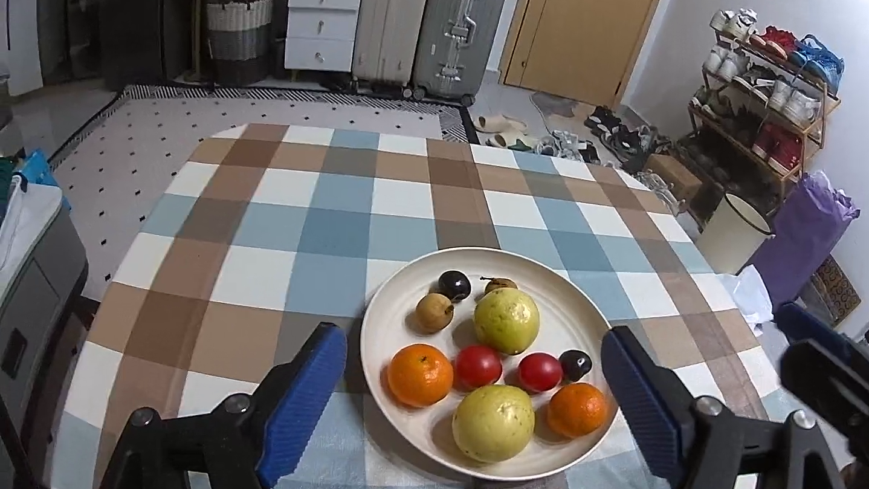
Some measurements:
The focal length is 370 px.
Prompt: What's the length of the vector from the cream plate seen at [572, 323] to the small brown fruit seen at [434, 310] in mm?
Response: They're about 126 mm apart.

Prompt: Width across the small brown fruit seen at [434, 310], please. Answer in mm.
Response: Maybe 29 mm.

Prompt: Which is closest to the camera between the cream plate and the small brown fruit seen at [434, 310]?
Response: The small brown fruit is nearer the lens.

